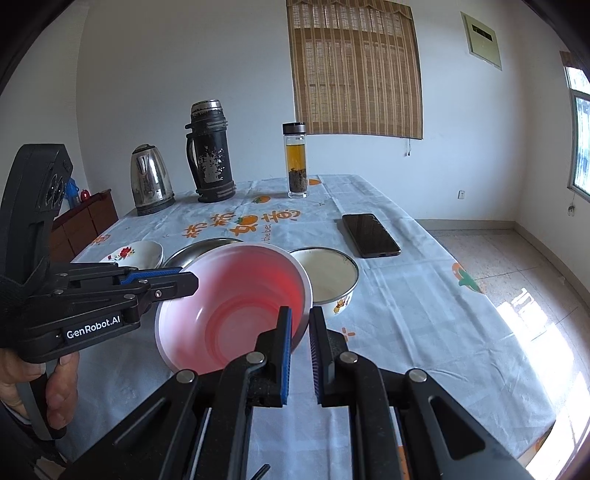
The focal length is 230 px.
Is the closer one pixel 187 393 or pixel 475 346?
pixel 187 393

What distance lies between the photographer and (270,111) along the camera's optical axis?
5.259 feet

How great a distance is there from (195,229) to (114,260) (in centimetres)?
21.6

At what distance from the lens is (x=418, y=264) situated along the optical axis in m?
0.332

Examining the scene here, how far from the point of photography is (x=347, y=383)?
70mm

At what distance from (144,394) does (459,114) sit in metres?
2.700

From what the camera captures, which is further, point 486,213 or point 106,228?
point 486,213

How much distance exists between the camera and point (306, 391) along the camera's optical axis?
0.183 m

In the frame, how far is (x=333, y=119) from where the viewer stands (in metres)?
1.674

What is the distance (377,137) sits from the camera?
5.646 ft

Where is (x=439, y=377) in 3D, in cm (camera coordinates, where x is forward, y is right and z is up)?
(17.1, 14.4, -12.5)

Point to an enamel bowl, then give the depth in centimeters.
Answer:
[328,271], 29.8 centimeters

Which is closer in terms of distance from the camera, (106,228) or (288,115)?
(288,115)

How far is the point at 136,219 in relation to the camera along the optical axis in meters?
0.642

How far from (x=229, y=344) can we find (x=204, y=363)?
0.087 feet

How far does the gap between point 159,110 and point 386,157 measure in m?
2.160

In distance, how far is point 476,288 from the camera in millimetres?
265

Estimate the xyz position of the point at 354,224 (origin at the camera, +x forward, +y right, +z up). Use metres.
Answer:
(0.451, 0.116, 0.060)
